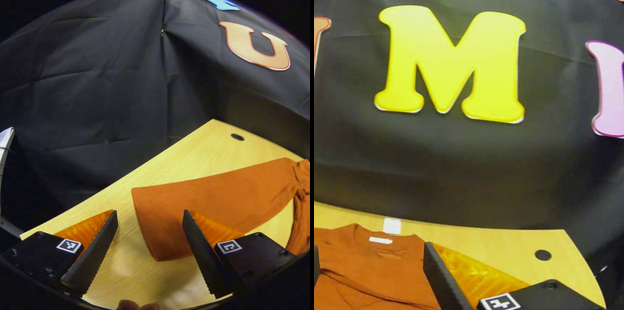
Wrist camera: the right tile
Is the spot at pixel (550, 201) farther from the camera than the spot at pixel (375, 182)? yes
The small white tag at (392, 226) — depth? I'd say 58.5 cm.
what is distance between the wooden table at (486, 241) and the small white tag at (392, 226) I get 27.0 cm.
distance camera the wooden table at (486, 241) 61.0 cm or so.
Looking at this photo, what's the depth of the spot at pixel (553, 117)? Roughly 56.9 cm from the viewpoint.
